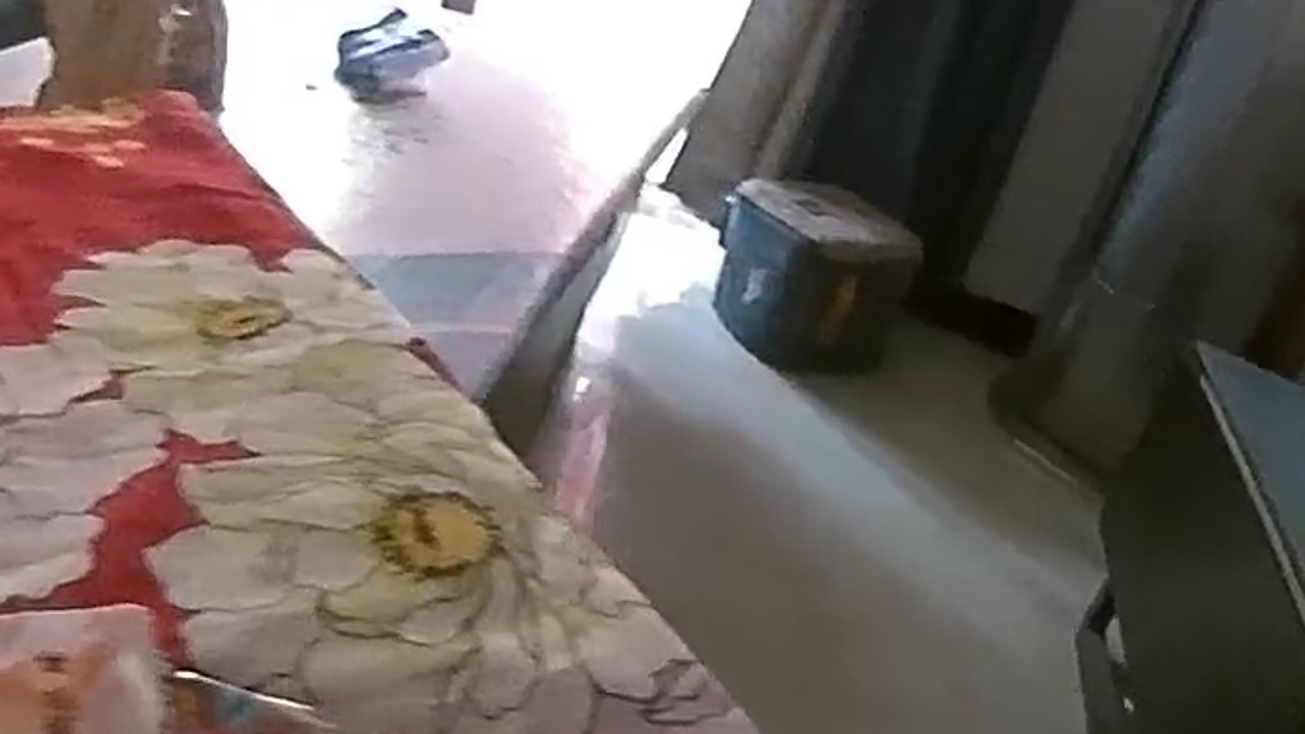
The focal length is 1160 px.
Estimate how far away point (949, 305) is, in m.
2.178
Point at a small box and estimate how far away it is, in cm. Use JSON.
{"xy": [819, 267], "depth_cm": 182.3}
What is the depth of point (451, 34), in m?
1.544
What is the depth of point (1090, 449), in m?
1.887
